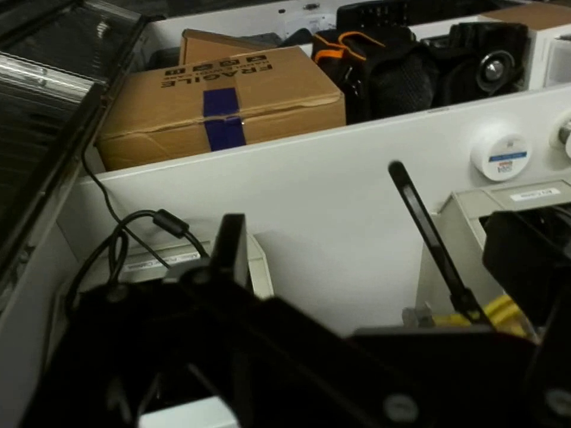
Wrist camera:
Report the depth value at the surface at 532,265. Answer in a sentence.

The surface at 532,265 appears at a camera distance of 12.6 cm.

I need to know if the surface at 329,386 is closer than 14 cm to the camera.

Yes

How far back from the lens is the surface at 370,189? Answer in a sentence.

The surface at 370,189 is at a depth of 55.4 cm.

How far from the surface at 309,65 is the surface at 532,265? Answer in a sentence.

Measured point to point, the surface at 532,265 and the surface at 309,65 are 64.1 cm apart.

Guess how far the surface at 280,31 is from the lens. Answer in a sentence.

From the viewpoint of this photo, the surface at 280,31 is 119.8 cm away.

